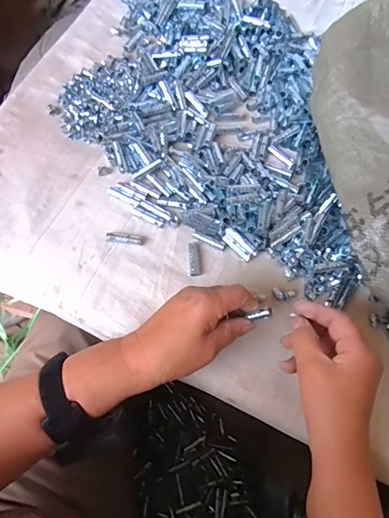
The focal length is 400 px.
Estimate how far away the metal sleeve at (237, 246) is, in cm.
48.6
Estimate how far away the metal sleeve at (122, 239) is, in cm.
47.6
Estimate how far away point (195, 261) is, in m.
0.472
